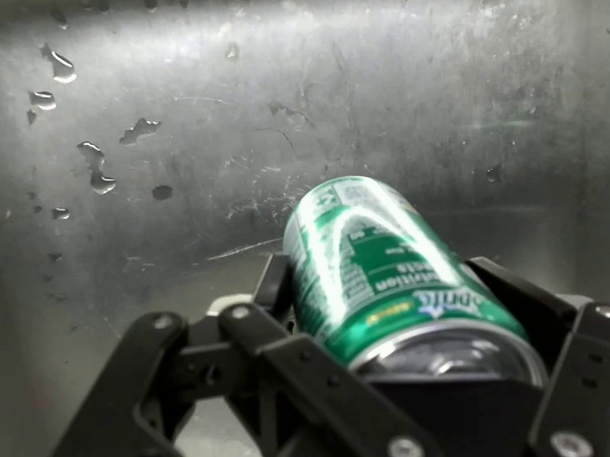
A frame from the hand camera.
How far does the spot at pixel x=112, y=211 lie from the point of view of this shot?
~29.4 cm
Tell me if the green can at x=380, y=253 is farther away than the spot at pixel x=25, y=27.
no
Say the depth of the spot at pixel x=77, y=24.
~26.1 cm
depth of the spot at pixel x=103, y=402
~8.6 cm
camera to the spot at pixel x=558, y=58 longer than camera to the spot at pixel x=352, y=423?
yes
